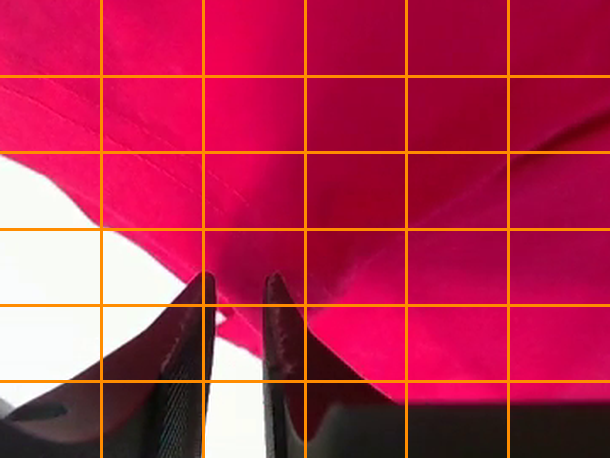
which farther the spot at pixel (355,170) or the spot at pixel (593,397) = spot at pixel (593,397)
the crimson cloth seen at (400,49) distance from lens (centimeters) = 13
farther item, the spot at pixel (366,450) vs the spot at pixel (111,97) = spot at pixel (111,97)
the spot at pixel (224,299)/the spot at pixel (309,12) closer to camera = spot at pixel (309,12)
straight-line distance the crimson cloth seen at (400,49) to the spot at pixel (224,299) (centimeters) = 8
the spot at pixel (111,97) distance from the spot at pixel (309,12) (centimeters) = 5
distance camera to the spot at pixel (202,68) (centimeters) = 13
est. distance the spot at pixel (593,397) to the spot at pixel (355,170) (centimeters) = 10
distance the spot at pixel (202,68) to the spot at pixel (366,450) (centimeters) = 11
